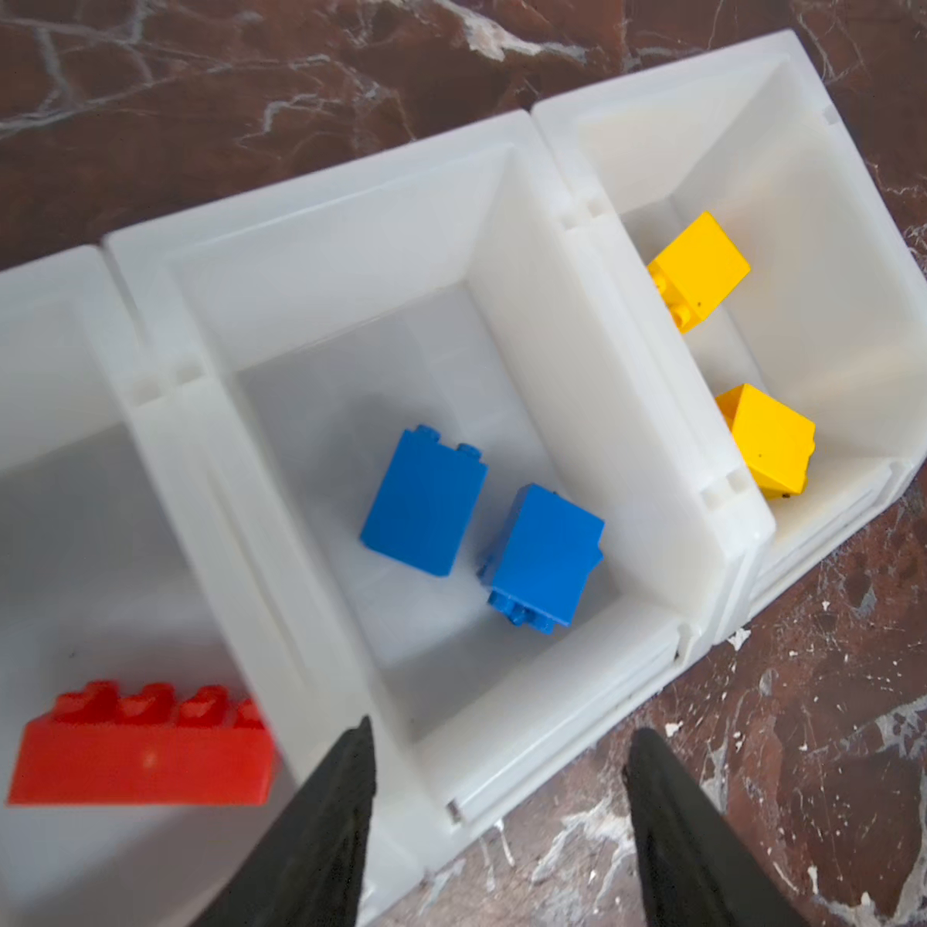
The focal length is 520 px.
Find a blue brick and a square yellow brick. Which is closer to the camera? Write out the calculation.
Blue brick: pixel (419, 519), depth ≈ 17.3 cm
Square yellow brick: pixel (697, 272), depth ≈ 22.2 cm
Compare the depths: 17.3 < 22.2
Closer to the camera: blue brick
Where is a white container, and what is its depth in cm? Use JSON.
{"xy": [429, 284], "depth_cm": 21.3}
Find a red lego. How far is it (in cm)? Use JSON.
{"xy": [140, 748], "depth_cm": 14.5}
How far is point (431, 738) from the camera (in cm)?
18.9
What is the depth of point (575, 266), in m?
0.155
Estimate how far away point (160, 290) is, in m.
0.123
